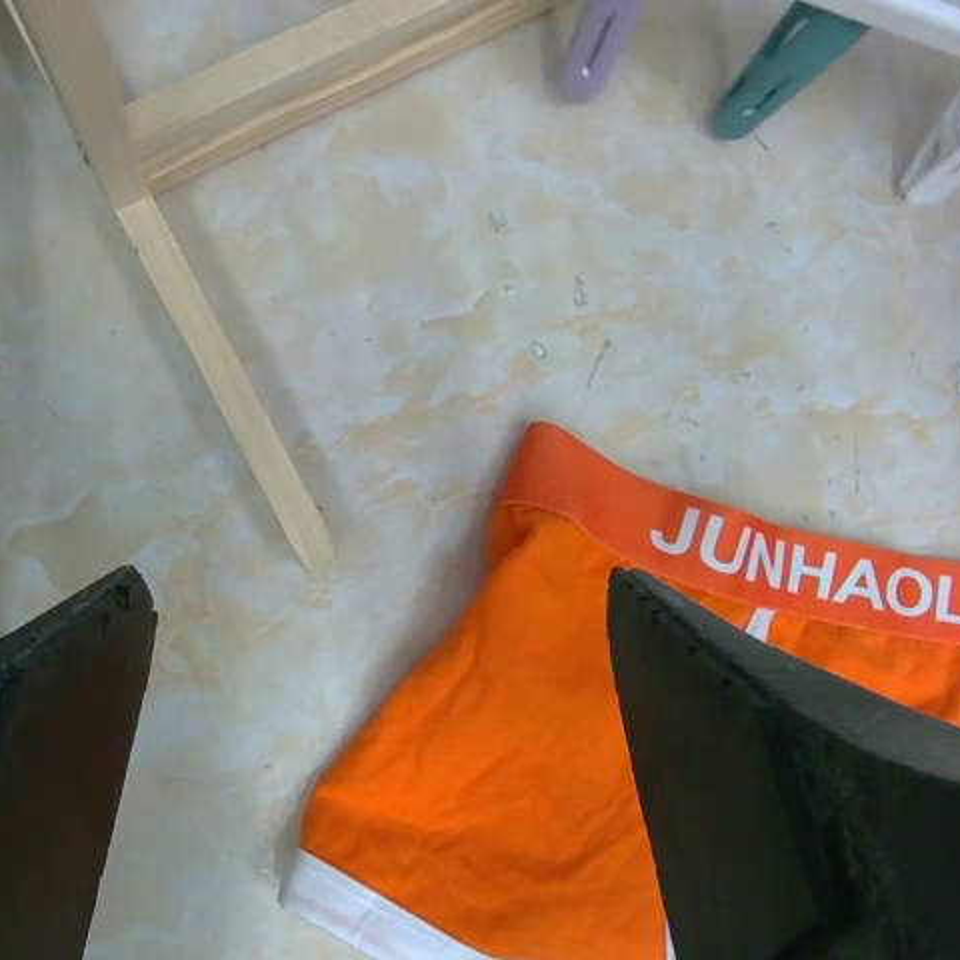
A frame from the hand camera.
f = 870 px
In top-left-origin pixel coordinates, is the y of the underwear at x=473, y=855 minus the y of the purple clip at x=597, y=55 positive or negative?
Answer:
positive
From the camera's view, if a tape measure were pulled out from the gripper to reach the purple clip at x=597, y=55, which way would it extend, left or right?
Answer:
right
